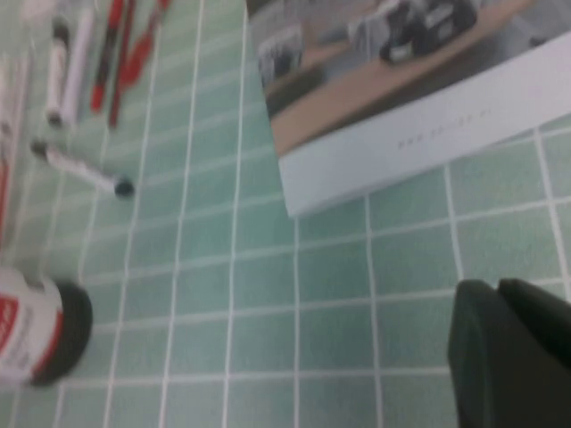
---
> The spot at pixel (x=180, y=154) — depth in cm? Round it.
approx. 42 centimetres
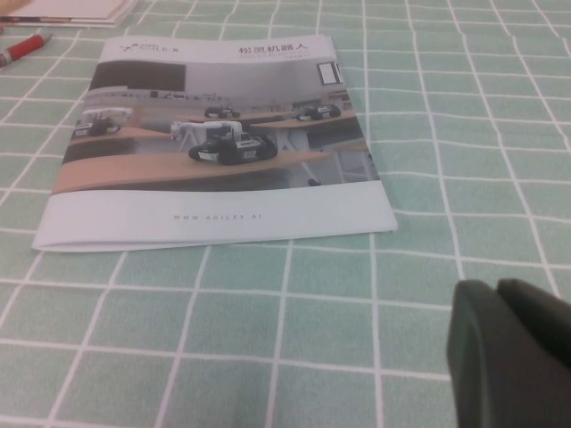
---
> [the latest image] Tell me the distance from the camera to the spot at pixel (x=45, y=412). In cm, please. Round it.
approx. 24 centimetres
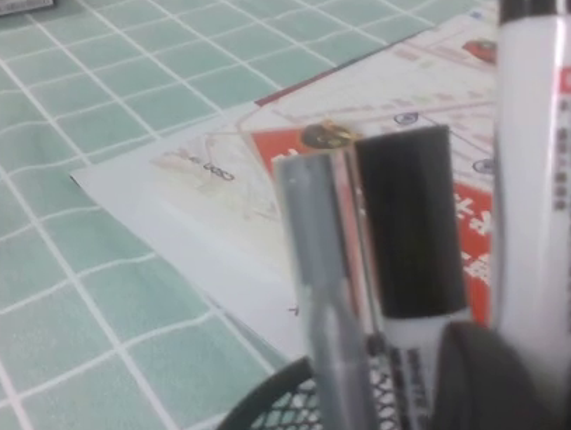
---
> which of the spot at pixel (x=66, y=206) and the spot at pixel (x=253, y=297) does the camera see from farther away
the spot at pixel (x=66, y=206)
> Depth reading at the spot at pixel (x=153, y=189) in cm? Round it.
approx. 36 centimetres
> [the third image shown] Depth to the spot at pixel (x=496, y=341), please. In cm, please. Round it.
approx. 11 centimetres
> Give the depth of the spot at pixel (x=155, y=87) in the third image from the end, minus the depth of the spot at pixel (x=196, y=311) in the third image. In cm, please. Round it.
16 centimetres
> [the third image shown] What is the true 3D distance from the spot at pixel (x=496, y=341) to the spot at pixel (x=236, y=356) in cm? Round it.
approx. 18 centimetres
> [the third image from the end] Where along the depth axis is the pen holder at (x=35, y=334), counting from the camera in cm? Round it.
approx. 36 centimetres
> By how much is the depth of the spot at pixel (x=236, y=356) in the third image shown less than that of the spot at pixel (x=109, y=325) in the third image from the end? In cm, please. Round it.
11 centimetres
